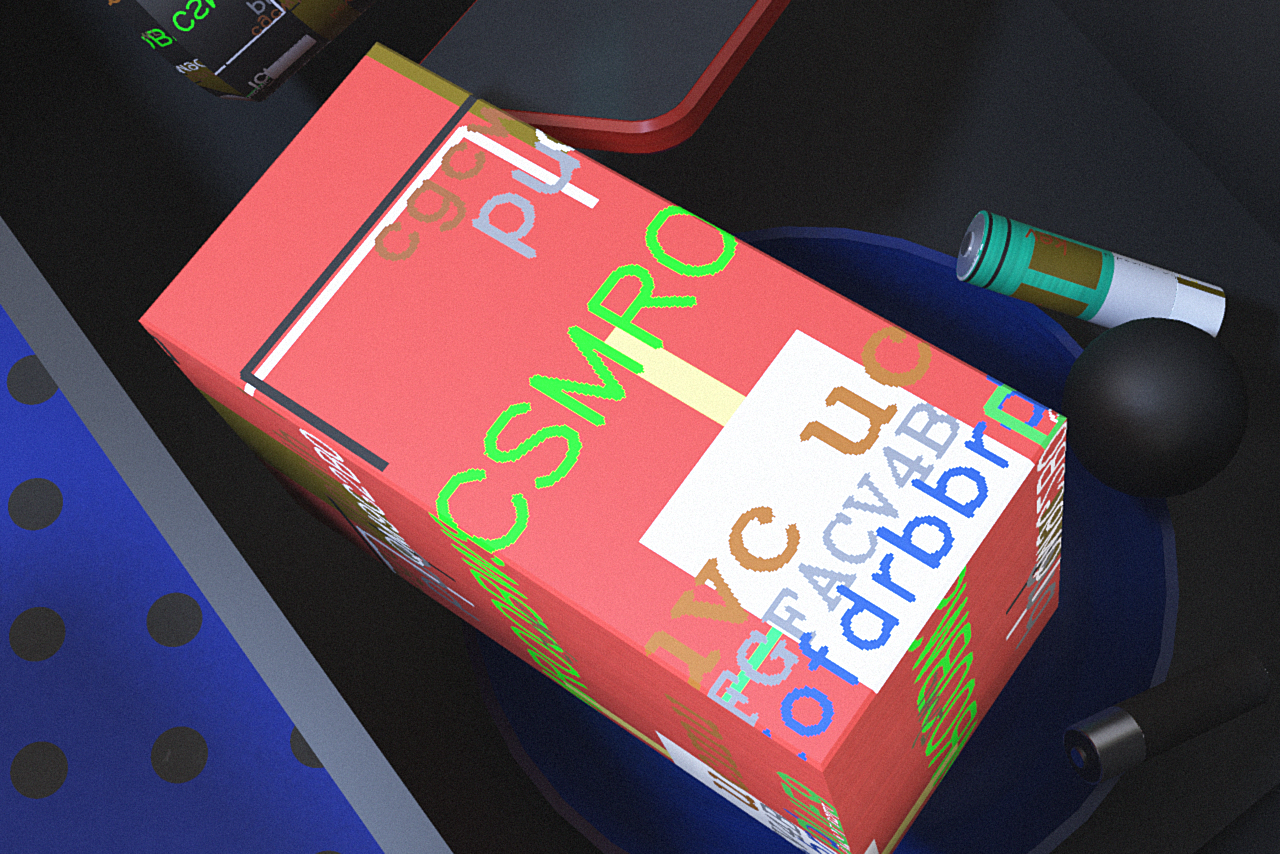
camera to the battery near [1080, 277] distance pls Answer: 18.9 in
Can you estimate how wide the battery near [1080, 277] actually is? Answer: 0.7 in
So how far away from us is the box near [632, 450] in this picture? Answer: 12.5 in
Longest visible extent of the battery near [1080, 277]? Answer: 2.7 in
